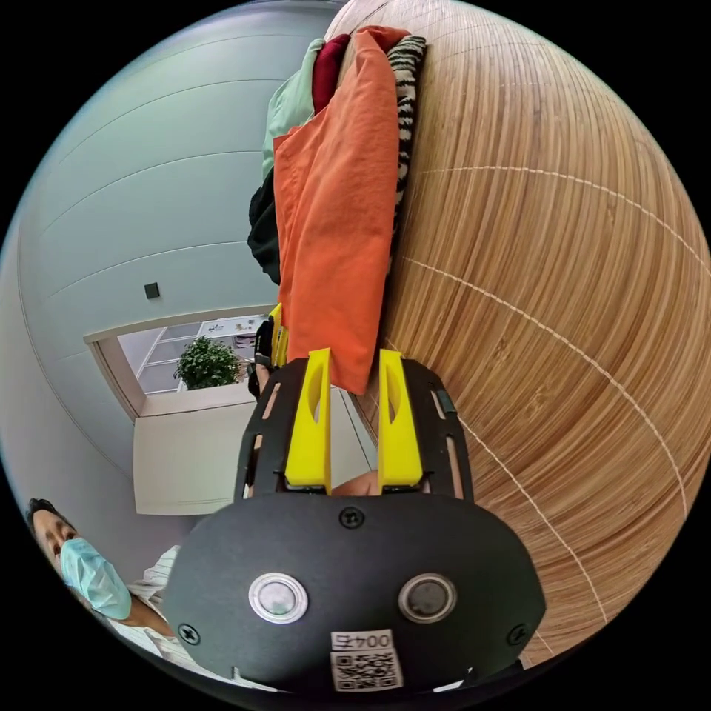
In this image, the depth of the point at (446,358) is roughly eleven centimetres.
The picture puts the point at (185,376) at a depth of one hundred seventy-eight centimetres.
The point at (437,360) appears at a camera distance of eleven centimetres.
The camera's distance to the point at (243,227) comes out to eighty-five centimetres.
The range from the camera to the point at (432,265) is eleven centimetres.
